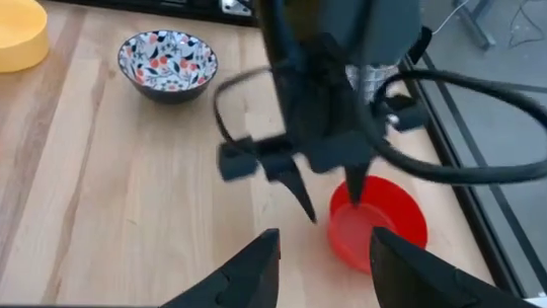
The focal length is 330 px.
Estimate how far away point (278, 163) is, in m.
0.281
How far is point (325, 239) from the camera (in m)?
0.390
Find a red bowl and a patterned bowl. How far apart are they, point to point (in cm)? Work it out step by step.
Red bowl: at (388, 209), depth ≈ 41.7 cm
Patterned bowl: at (168, 62), depth ≈ 46.0 cm
Gap across the image ≈ 36.0 cm
Depth gap = 46.0 − 41.7 = 4.3 cm
Distance = √(gap across the image² + depth gap²) = √(36.0² + 4.3²) = 36.3 cm
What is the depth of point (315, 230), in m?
0.394
